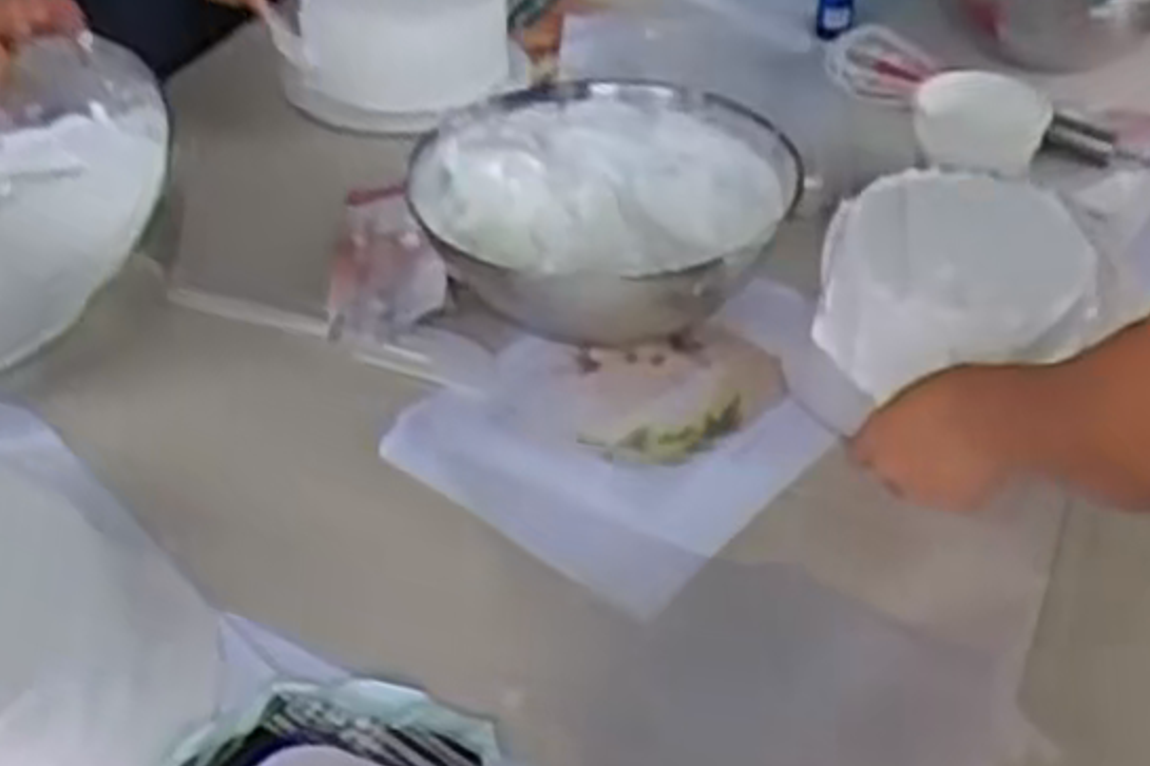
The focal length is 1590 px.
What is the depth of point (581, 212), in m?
0.965
